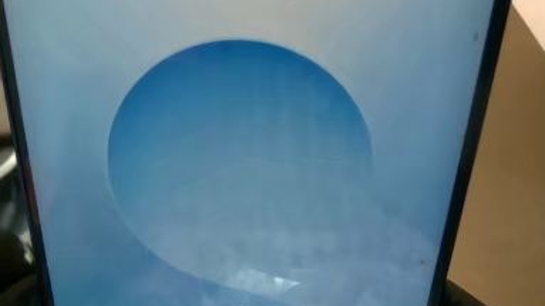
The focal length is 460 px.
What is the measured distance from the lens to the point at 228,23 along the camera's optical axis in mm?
68

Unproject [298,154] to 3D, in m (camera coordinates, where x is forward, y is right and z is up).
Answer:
(0.077, 0.004, 0.000)

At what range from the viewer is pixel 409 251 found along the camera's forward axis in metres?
0.08

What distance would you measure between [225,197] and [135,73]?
2.5 centimetres

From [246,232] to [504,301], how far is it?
1.00m

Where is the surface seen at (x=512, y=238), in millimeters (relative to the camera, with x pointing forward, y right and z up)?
(914, 457, -162)

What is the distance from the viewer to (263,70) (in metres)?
0.07

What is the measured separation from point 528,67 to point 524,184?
0.22 m

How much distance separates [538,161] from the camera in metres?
0.89

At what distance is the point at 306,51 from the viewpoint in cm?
7.0

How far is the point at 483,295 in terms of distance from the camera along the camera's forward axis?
3.069 feet

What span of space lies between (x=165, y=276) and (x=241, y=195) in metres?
0.02

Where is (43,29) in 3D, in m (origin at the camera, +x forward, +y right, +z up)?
(0.068, -0.035, 0.019)

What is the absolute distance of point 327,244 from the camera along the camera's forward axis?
8.3 cm

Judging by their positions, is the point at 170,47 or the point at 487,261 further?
the point at 487,261

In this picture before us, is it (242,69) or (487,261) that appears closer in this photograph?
(242,69)

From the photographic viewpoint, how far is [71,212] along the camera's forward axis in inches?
3.13

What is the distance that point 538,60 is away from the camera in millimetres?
874

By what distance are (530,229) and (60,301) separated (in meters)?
0.98

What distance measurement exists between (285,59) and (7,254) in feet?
1.60
